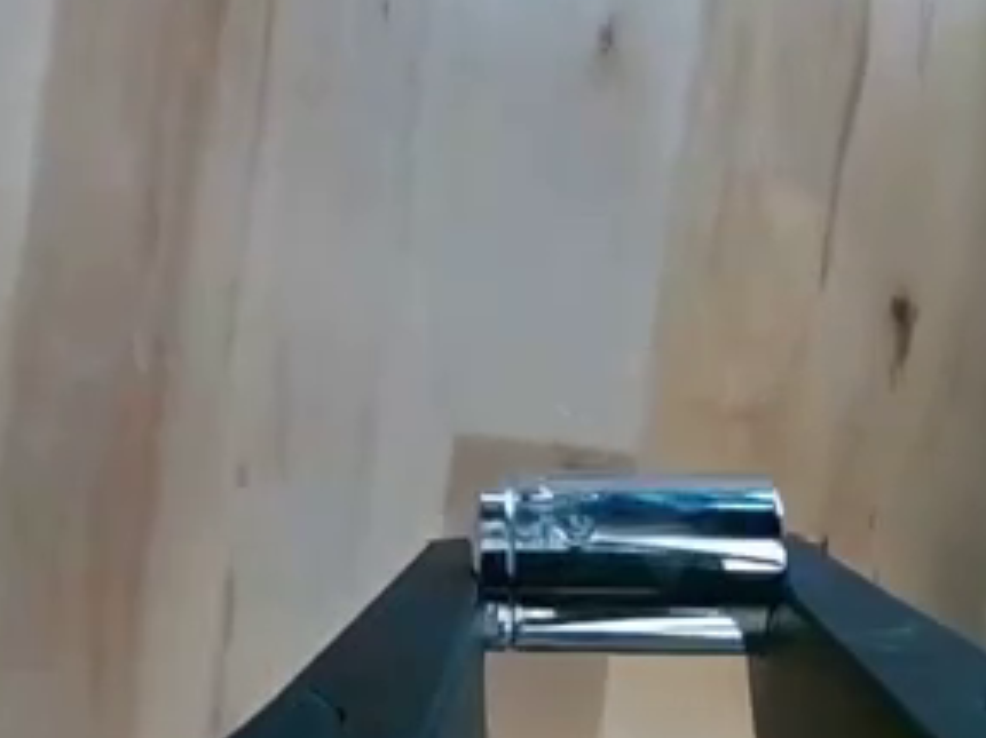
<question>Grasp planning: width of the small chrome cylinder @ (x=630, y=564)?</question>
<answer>1.5 cm</answer>
